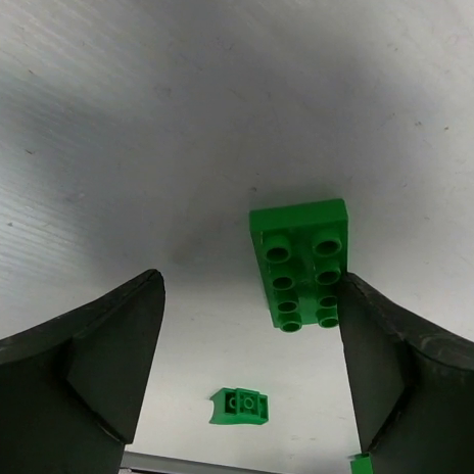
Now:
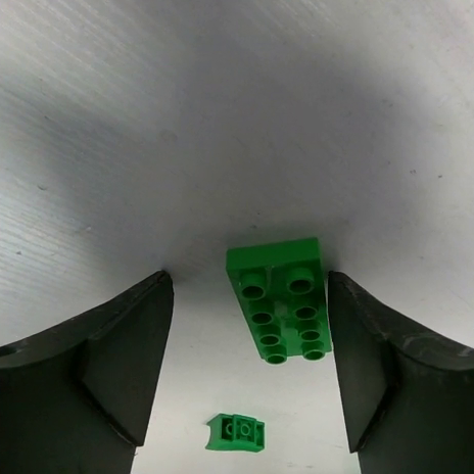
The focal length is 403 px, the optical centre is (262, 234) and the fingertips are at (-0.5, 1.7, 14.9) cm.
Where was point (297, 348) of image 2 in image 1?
[313, 316]
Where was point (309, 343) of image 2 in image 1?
[325, 310]
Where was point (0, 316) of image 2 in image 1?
out of view
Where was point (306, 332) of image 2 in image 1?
[325, 298]
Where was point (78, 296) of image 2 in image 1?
[74, 269]
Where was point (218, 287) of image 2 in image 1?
[230, 255]
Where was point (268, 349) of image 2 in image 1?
[283, 317]
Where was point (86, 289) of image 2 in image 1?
[83, 261]
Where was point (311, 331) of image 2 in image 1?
[330, 297]
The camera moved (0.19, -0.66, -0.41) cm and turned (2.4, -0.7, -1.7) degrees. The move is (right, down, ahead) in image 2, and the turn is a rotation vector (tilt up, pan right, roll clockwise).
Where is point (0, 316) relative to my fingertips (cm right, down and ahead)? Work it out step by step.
Match in image 1: out of view, so can't triangulate
Estimated depth: about 16.5 cm
Right of the camera: about -10.9 cm
Down from the camera: about 3.4 cm
Offset = (right, down, depth) - fingertips = (-10.9, 3.4, 16.5) - (-0.5, 1.7, 14.9) = (-10.4, 1.7, 1.6) cm
Would the fingertips close on that exact spot? no
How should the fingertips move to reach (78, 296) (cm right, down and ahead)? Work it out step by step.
Match in image 1: (74, 269)
Lens distortion: small
Without the rotation = (74, 269) rotated by (-2.4, 0.7, 1.7) degrees = (78, 280)
Disparity in y = 280 - 296 = -16 px
Pixels from centre = 280 - 234 = 46 px
Depth = (focal length * move down - pixels from centre * move ahead) / disparity = (403 * (-0.66) - 46 * (-0.41)) / (-16) = (-265.98 - (-18.86)) / (-16) = -247.12 / (-16) = 15.4 cm
Right of the camera = (x - centre x) * depth / focal length = (78 - 262) * 15.4 / 403 = -7.0 cm
Down from the camera = (y - centre y) * depth / focal length = (296 - 234) * 15.4 / 403 = 2.4 cm
Offset = (right, down, depth) - fingertips = (-7.0, 2.4, 15.4) - (-0.5, 1.7, 14.9) = (-6.5, 0.7, 0.5) cm
Would the fingertips close on that exact spot? no
